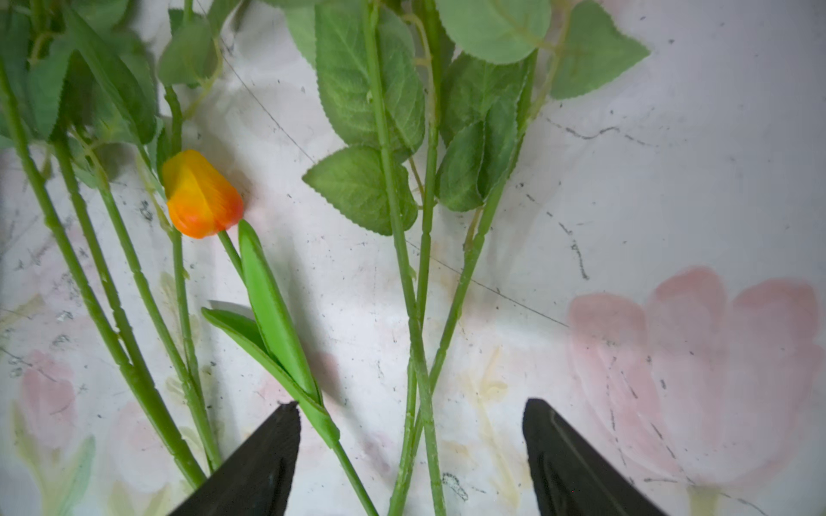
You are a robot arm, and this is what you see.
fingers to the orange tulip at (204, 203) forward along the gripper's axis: 8.2 centimeters
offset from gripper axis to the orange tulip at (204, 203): 10.8 centimeters left, 4.2 centimeters up
